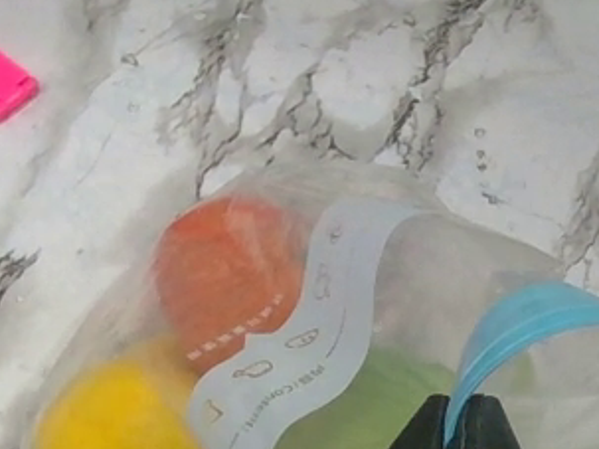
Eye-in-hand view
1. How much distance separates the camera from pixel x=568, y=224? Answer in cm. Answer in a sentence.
The distance from the camera to pixel x=568, y=224 comes out to 40.2 cm.
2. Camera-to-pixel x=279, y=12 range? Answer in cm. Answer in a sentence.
Pixel x=279, y=12 is at a depth of 44.4 cm.
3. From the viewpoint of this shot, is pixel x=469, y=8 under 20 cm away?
no
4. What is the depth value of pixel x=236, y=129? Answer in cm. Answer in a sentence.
Seen from the camera, pixel x=236, y=129 lies at a depth of 41.5 cm.
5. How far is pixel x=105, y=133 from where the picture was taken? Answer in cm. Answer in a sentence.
Pixel x=105, y=133 appears at a camera distance of 41.0 cm.
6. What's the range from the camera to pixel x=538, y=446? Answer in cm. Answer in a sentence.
The distance between the lens and pixel x=538, y=446 is 35.4 cm.
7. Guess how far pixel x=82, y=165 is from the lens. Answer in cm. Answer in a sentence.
In camera coordinates, pixel x=82, y=165 has a depth of 40.3 cm.
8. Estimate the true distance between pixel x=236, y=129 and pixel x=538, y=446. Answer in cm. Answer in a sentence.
distance from pixel x=236, y=129 to pixel x=538, y=446 is roughly 19.9 cm
